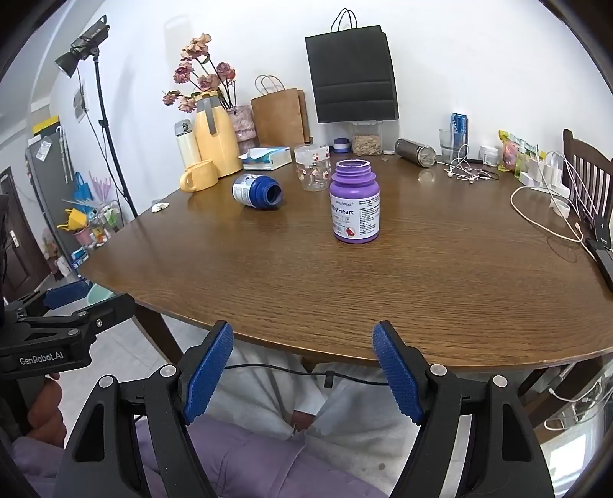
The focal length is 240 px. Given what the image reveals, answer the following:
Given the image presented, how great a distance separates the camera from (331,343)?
0.189m

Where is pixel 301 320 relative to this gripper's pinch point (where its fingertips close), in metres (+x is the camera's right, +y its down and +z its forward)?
(-0.003, 0.020, 0.086)

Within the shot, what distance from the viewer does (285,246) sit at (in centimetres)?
32.1

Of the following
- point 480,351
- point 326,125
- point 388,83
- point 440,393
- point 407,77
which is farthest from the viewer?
point 326,125

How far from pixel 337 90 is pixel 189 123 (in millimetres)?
476

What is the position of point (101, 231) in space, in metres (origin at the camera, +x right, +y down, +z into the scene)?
(-1.676, -0.230, 1.409)

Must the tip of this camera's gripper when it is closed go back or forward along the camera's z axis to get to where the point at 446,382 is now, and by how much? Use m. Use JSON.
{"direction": "back", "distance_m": 0.067}

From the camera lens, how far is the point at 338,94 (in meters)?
0.586

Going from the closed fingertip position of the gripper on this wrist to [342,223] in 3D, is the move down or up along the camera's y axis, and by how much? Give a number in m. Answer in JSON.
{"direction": "up", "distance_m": 0.080}

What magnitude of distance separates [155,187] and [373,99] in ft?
4.370

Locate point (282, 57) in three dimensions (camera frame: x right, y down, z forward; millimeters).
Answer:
(-79, -736, 624)

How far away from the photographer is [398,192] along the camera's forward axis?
1.385 feet

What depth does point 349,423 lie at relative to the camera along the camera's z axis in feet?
0.805

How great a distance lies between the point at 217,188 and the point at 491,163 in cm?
90.3

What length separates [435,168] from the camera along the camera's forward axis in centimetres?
53.5

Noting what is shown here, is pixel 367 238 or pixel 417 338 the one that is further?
pixel 367 238

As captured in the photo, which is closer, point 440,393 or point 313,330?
point 440,393

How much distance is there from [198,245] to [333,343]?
0.282 m

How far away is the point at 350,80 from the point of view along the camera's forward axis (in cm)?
54.0

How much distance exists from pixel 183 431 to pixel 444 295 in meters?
0.238

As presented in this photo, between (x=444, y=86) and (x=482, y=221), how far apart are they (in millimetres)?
583

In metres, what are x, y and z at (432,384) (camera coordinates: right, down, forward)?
(0.045, 0.044, 0.065)

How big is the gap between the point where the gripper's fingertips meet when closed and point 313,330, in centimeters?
8.0

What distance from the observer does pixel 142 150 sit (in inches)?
42.44

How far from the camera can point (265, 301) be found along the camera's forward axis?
242mm

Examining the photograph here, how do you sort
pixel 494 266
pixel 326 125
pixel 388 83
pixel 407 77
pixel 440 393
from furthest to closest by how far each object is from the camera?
pixel 326 125
pixel 407 77
pixel 388 83
pixel 494 266
pixel 440 393

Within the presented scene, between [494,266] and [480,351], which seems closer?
[480,351]
